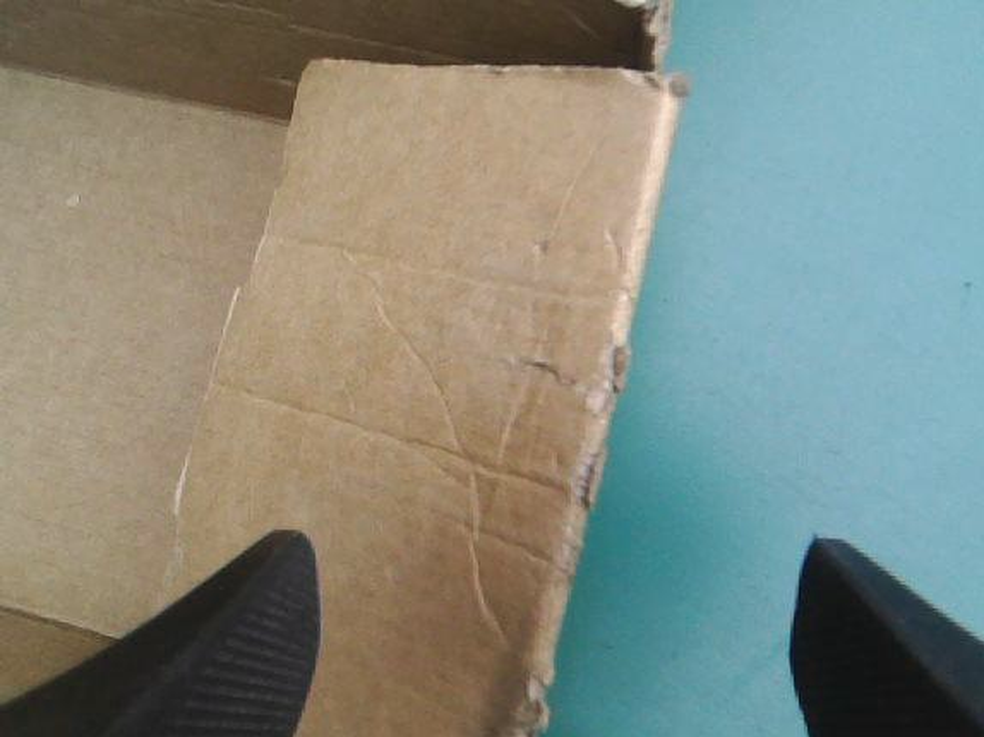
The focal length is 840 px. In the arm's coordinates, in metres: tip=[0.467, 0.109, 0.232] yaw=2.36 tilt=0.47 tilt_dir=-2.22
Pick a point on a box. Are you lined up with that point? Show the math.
Box: at (223, 247)
Going straight down, the gripper lands at: (579, 521)
Gap right in the picture: about -0.120 m
Gap up in the picture: about 0.090 m
Picture right, in the arm's axes = (cos(yaw), sin(yaw)) = (cos(2.36), sin(2.36)) = (-0.710, 0.704)
Picture up, in the arm's axes = (-sin(yaw), cos(yaw)) = (-0.704, -0.710)
Move = gap right * picture right + gap up * picture up = -0.120 * (-0.710, 0.704) + 0.090 * (-0.704, -0.710) = (0.022, -0.148) m
New position = tip + move = (0.467, 0.109) + (0.022, -0.148) = (0.489, -0.039) m
Distance to move = sqrt(0.022^2 + (-0.148)^2) = 0.150 m
Lined up (within 0.02 m)? 0.150 >= 0.02, so no
